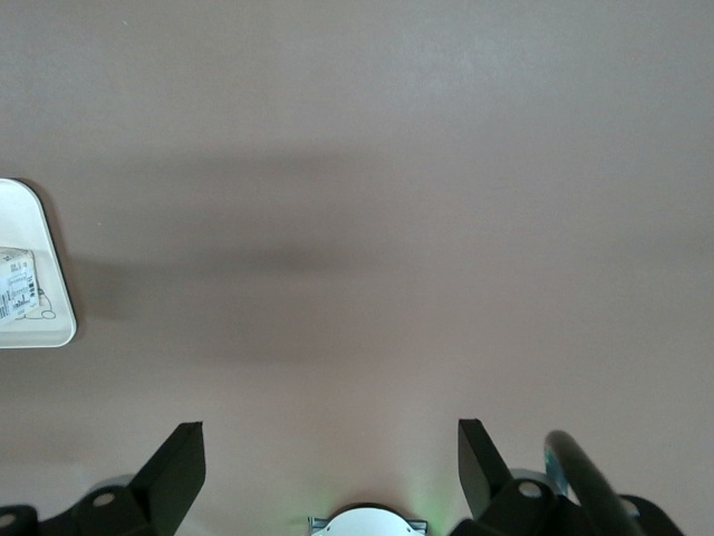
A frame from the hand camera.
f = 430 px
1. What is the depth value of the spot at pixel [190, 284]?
53.5 cm.
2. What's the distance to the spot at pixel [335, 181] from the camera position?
48.6 cm.
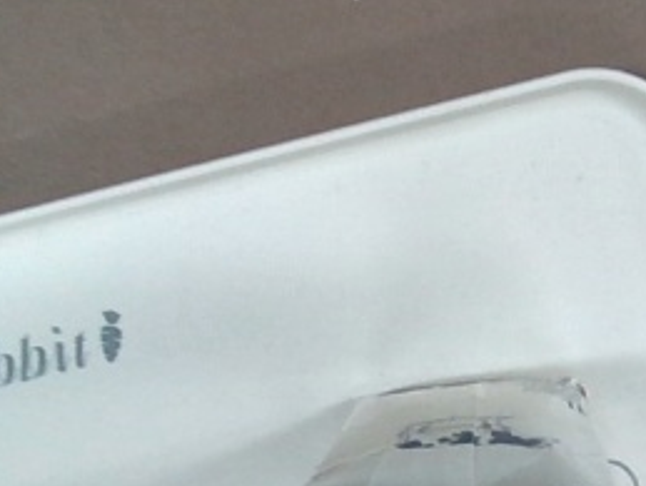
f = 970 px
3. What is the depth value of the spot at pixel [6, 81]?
32.2 cm.
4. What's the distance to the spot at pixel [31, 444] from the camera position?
33.5 cm.
